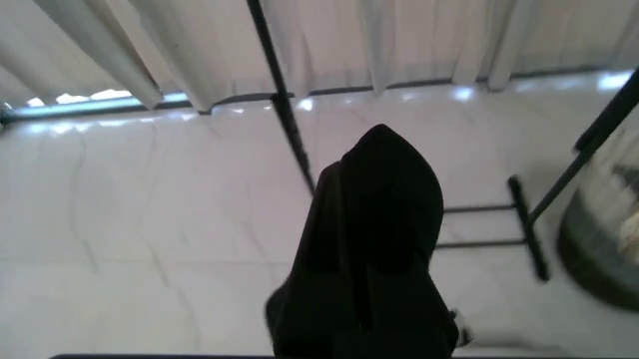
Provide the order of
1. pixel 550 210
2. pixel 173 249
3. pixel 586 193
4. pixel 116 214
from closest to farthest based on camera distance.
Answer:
pixel 586 193 < pixel 550 210 < pixel 173 249 < pixel 116 214

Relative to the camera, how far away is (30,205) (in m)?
1.643

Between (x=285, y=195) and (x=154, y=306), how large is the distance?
0.672 m

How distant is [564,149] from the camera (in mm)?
1300

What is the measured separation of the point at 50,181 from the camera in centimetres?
171.3

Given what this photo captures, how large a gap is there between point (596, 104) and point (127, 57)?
2.164 metres

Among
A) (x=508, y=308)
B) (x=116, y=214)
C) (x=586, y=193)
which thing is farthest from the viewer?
(x=116, y=214)

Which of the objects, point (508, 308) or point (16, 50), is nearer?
point (508, 308)

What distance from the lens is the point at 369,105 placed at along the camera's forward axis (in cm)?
161.2

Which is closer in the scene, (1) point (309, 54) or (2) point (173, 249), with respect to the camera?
(2) point (173, 249)

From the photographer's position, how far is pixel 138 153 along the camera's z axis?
1.705 meters

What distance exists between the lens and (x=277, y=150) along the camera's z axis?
1562 millimetres

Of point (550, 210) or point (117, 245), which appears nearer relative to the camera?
point (550, 210)

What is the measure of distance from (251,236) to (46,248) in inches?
39.79

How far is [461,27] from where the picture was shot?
4.495ft

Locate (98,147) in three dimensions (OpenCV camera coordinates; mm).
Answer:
(-1239, -192, 1787)

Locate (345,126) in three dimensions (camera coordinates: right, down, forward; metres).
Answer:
(0.134, -0.267, 1.565)

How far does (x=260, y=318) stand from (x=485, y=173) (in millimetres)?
1043

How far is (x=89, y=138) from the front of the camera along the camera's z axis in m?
1.840

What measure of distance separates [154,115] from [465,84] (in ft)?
5.489

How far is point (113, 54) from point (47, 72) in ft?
1.957

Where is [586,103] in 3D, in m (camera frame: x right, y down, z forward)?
(1.183, -0.345, 1.400)

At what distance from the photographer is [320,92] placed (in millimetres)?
1682
